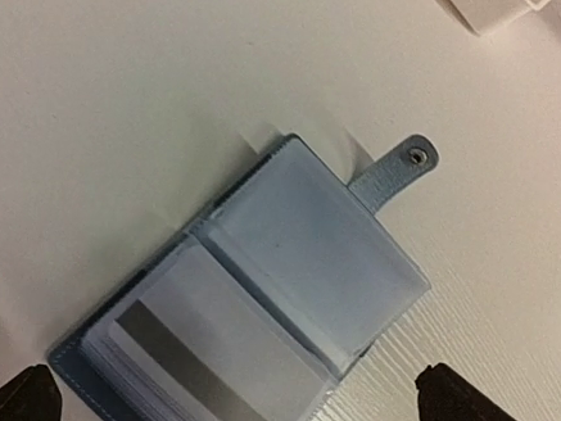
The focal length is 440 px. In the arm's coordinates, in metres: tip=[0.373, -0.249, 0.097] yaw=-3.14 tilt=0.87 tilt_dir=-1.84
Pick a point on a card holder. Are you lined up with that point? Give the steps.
Card holder: at (262, 308)
Where the gripper would land if lowered straight down: (175, 374)
Offset right in the picture ≈ 0.036 m
Offset up in the picture ≈ 0.028 m
Picture right, in the arm's axes = (cos(yaw), sin(yaw)) = (cos(-3.14), sin(-3.14)) = (-1.000, -0.002)
Picture up, in the arm's axes = (-sin(yaw), cos(yaw)) = (0.002, -1.000)
Move = offset right · picture right + offset up · picture up = 0.036 · (-1.000, -0.002) + 0.028 · (0.002, -1.000) = (-0.036, -0.028) m
Goal = tip + move = (0.373, -0.249) + (-0.036, -0.028) = (0.337, -0.277) m
Distance to move = √((-0.036)² + (-0.028)²) = 0.046 m
Lined up (within 0.02 m)? 0.046 ≥ 0.02, so no
